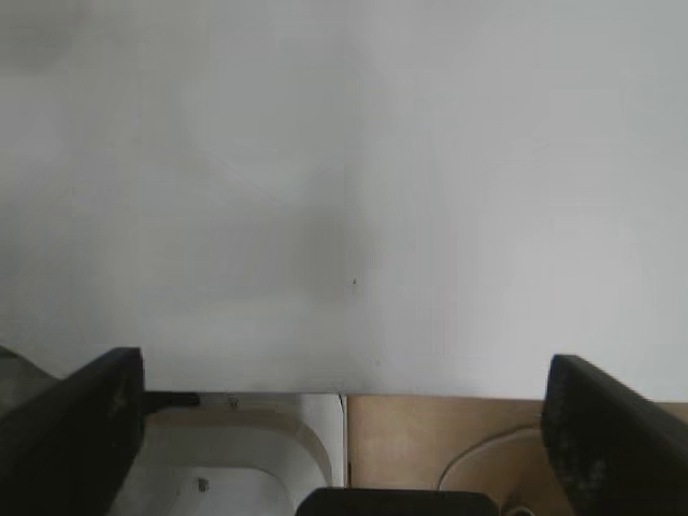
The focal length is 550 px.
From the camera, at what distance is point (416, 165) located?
0.281 metres

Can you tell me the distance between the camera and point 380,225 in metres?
0.288

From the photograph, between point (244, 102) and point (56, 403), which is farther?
point (244, 102)

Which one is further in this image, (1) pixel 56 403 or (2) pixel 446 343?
(2) pixel 446 343

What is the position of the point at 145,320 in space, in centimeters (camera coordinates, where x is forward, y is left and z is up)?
(30.6, 11.1, -4.1)

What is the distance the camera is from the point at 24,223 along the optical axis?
30.0 centimetres

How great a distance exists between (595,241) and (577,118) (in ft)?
0.204

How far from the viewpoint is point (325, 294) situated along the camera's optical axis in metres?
0.297

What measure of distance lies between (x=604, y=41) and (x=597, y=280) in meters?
0.118

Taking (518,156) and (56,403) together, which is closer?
(56,403)

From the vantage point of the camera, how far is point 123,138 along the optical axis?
0.286 m

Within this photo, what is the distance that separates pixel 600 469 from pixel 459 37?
219mm

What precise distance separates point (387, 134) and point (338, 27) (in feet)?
0.187

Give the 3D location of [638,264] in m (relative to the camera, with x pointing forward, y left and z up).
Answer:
(0.283, -0.148, -0.010)

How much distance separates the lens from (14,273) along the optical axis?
0.306 m

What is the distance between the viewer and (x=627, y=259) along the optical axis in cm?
28.3

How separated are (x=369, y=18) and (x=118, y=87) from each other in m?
0.129

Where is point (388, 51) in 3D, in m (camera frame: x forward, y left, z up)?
(0.273, -0.020, 0.096)

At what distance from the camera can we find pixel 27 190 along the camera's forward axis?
0.970 ft

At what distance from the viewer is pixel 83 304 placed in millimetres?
307

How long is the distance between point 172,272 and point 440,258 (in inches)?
5.69
